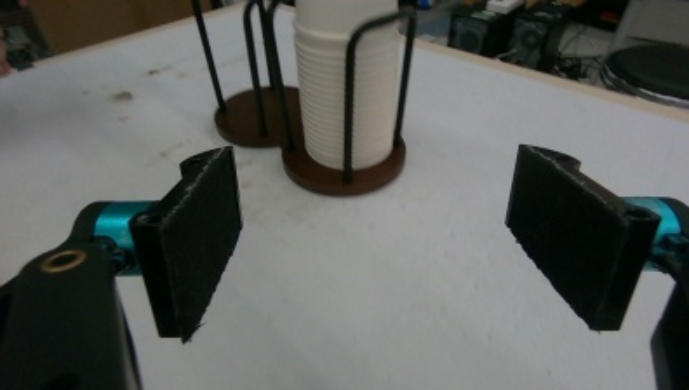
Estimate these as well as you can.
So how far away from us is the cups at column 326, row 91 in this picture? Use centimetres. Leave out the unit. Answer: 25.8
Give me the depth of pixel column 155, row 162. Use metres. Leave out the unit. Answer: 0.333
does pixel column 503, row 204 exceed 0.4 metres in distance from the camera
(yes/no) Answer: no
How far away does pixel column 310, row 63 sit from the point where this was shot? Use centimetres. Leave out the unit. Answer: 25.2
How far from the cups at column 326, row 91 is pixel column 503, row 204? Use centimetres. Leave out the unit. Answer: 15.6
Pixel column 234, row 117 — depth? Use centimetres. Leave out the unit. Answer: 36.7
